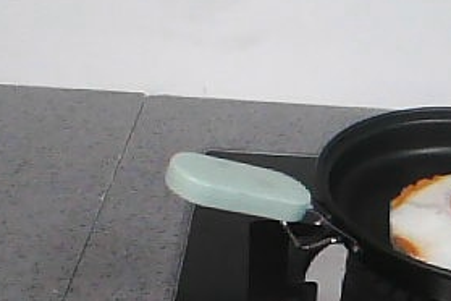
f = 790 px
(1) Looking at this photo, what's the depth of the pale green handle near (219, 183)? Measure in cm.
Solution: It's 32.2 cm away.
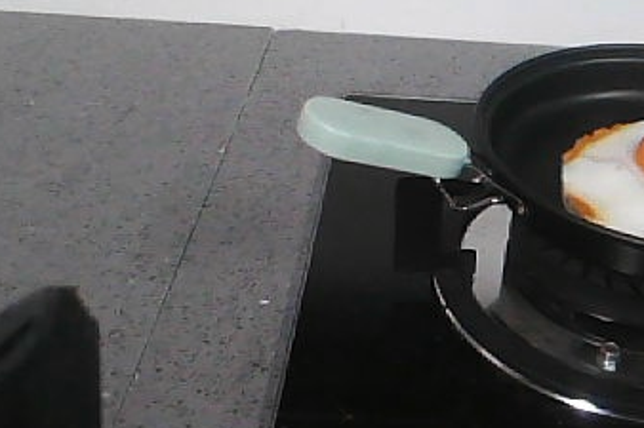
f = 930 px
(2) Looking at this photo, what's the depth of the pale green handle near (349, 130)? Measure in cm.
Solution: It's 32.0 cm away.
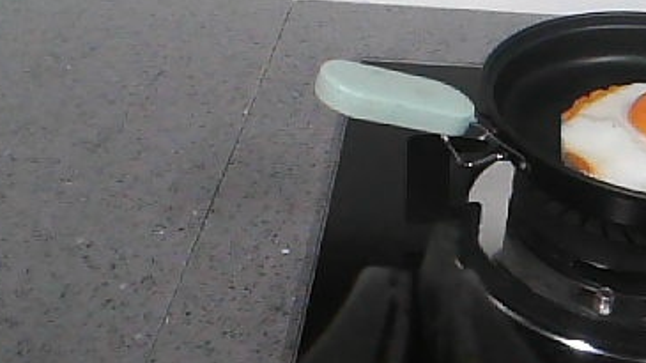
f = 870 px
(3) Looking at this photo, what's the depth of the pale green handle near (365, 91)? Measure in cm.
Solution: It's 31.9 cm away.
